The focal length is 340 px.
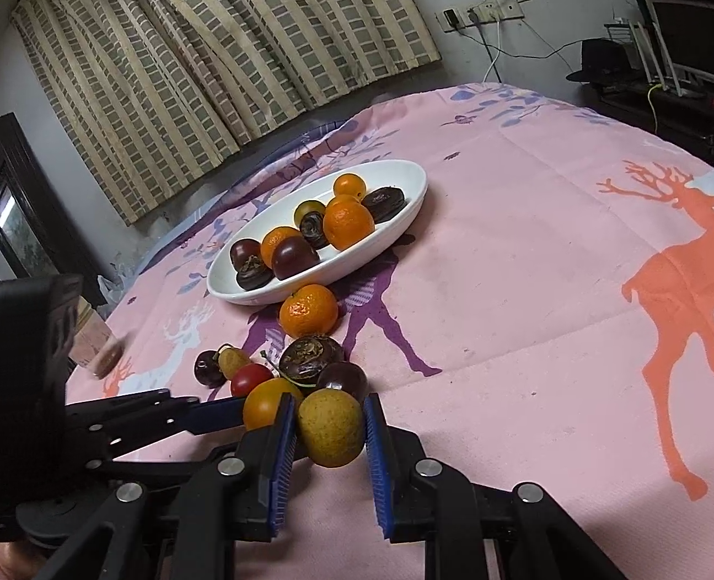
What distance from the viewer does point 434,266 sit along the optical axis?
0.245m

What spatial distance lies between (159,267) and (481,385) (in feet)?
2.262

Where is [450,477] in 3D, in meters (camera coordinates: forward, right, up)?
(0.072, 0.024, -0.045)

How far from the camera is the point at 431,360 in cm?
18.1

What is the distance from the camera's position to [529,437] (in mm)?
119

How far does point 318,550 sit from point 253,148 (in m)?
1.309

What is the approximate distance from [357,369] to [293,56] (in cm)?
111.6

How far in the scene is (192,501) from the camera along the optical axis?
0.057m

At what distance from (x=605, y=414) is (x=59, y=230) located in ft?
6.430

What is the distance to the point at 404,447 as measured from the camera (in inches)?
3.47

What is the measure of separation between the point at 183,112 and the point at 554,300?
1.269m

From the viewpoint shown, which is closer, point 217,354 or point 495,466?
point 495,466

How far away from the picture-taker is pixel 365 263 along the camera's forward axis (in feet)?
0.938

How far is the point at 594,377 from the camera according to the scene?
0.402 ft

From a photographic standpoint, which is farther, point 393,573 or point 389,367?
point 389,367

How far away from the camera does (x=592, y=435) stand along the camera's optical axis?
0.343 ft

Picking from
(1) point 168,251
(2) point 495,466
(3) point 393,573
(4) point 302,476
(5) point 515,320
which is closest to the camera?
(3) point 393,573

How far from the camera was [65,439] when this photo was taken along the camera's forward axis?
0.093m

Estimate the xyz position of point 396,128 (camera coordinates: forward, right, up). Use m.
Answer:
(0.661, 0.087, 0.342)

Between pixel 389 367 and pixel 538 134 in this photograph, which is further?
pixel 538 134

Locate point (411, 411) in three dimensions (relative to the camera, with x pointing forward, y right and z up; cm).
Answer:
(15.8, 2.7, -5.9)

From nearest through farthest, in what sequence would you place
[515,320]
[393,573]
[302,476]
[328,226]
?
[393,573], [302,476], [515,320], [328,226]

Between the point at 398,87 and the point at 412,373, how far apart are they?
46.13 inches
